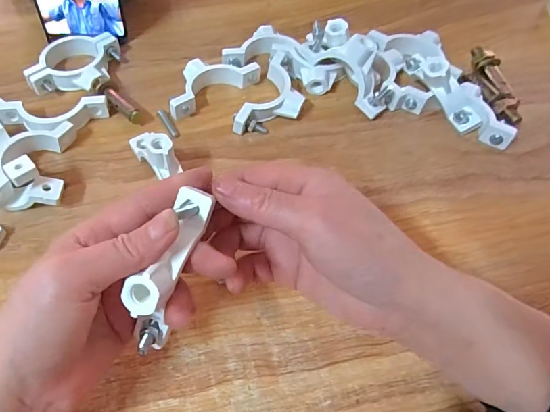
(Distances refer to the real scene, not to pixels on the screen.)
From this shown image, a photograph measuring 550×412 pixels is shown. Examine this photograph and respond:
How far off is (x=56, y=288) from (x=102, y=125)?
0.219 meters

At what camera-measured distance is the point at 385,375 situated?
26.8 cm

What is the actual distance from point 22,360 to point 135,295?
5.2 cm

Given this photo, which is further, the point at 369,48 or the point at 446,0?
the point at 446,0

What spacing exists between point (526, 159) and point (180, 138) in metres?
0.275

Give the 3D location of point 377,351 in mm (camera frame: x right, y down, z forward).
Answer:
(59, 88, 274)

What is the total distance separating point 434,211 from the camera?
339mm

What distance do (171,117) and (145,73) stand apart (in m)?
0.068

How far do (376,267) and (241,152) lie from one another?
7.08 inches

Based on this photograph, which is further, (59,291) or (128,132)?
(128,132)

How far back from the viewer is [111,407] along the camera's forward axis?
0.235 meters

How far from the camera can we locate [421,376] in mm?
270

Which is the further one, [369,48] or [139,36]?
[139,36]

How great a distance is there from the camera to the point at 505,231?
0.336 metres

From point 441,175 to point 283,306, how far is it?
0.552 feet

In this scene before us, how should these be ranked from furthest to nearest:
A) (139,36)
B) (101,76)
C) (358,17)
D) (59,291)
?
(358,17)
(139,36)
(101,76)
(59,291)

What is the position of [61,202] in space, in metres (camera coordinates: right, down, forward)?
(-0.160, -0.003, 0.303)

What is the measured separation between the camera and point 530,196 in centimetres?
35.7

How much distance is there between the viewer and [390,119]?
15.41 inches

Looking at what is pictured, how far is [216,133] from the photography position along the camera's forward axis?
36.0 centimetres

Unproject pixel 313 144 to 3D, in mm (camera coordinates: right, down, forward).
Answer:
(29, -50, 365)

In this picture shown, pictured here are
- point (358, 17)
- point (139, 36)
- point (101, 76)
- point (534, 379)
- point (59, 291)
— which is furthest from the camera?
point (358, 17)

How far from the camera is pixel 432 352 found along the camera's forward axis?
0.227 m
